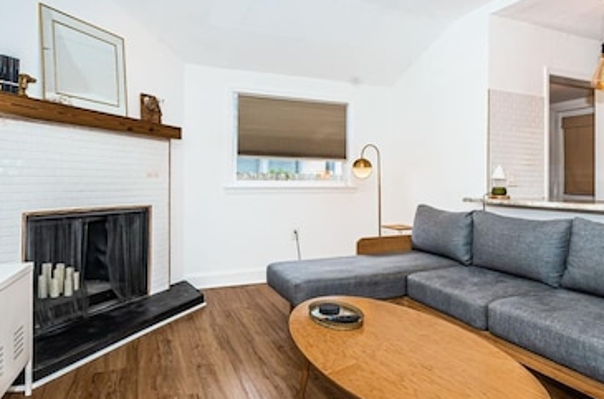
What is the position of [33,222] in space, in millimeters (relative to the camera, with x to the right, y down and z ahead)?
(-1768, 152, 2645)

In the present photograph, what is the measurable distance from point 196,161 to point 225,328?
183 centimetres

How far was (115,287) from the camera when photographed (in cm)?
332

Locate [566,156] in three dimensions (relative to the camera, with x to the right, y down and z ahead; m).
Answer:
(3.37, -0.55, 5.03)

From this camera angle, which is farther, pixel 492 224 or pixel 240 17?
pixel 240 17

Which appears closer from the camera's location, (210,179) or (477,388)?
(477,388)

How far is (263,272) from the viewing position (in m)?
4.48

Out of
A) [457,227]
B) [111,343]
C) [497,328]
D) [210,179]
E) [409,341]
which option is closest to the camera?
[409,341]

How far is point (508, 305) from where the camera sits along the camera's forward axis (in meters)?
2.18

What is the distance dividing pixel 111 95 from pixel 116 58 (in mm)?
312

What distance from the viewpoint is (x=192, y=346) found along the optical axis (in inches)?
107

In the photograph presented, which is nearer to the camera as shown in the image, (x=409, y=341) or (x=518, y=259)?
(x=409, y=341)

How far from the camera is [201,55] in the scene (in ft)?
13.1

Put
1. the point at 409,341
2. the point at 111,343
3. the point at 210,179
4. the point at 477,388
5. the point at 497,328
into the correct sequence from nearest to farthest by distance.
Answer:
1. the point at 477,388
2. the point at 409,341
3. the point at 497,328
4. the point at 111,343
5. the point at 210,179

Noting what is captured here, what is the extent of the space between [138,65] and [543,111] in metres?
3.74

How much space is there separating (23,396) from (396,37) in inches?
164

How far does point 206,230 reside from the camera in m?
4.21

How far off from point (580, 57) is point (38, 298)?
516cm

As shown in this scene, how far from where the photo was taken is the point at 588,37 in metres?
3.95

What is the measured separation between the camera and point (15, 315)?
192cm

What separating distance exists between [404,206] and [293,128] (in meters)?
1.59

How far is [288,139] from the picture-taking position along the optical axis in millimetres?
4626

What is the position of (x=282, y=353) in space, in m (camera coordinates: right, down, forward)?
(-0.13, 1.01, 2.62)
